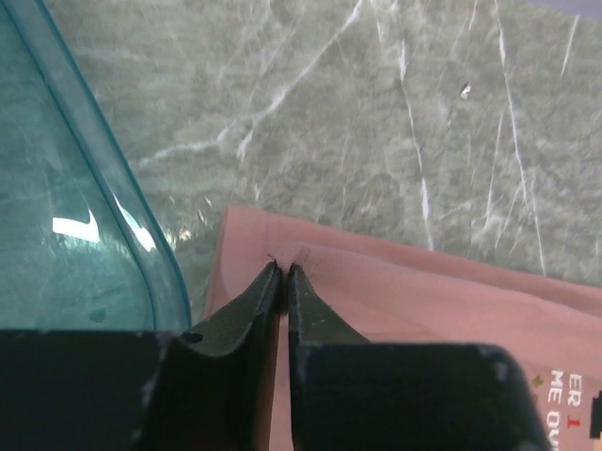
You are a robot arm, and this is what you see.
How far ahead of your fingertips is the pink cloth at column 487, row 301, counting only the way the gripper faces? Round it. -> 2in
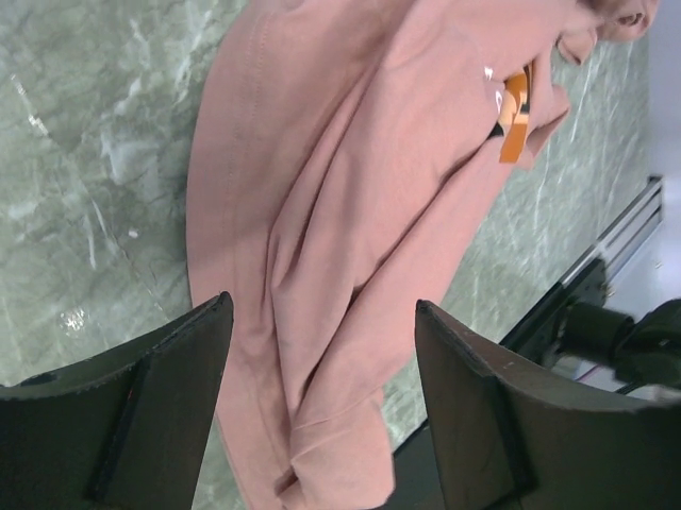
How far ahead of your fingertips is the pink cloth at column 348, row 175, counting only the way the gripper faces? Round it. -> 4in
